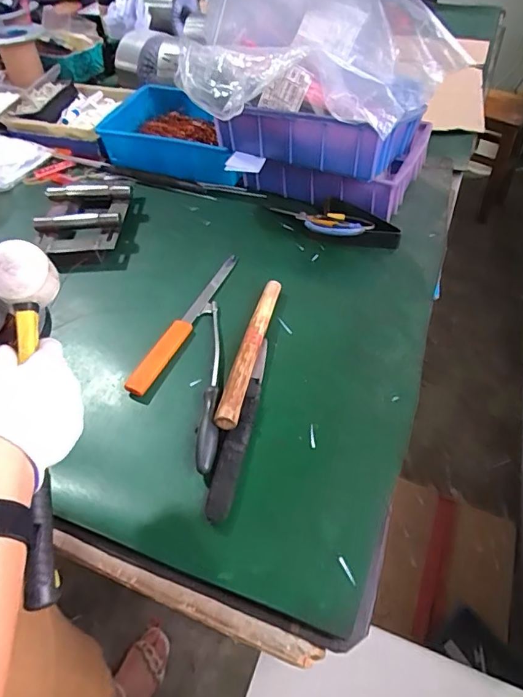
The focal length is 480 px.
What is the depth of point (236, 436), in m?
0.540
